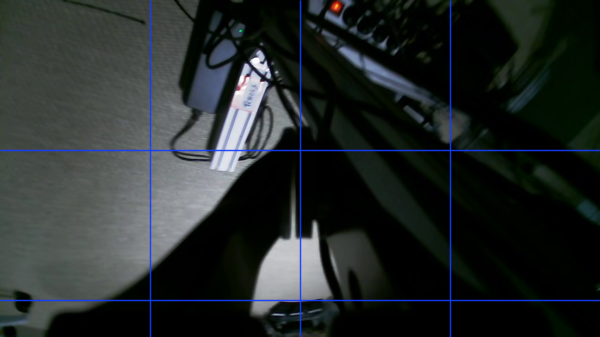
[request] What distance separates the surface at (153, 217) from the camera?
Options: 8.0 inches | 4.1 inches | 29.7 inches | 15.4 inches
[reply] 29.7 inches
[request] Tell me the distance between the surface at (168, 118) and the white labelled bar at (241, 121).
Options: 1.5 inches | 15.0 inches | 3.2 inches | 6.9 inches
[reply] 6.9 inches
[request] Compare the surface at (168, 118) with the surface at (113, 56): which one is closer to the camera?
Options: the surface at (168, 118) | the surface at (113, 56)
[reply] the surface at (113, 56)
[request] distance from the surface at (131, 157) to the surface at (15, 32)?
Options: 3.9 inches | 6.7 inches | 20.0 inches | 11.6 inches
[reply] 11.6 inches
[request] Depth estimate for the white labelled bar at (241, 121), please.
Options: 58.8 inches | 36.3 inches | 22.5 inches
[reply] 22.5 inches
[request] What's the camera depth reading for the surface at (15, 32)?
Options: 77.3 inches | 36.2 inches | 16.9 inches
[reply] 16.9 inches
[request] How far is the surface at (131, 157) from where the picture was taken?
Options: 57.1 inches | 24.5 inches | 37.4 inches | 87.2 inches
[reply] 24.5 inches
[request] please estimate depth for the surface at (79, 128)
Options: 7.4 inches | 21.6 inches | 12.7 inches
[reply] 21.6 inches
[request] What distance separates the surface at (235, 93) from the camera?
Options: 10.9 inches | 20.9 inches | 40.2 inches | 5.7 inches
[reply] 20.9 inches
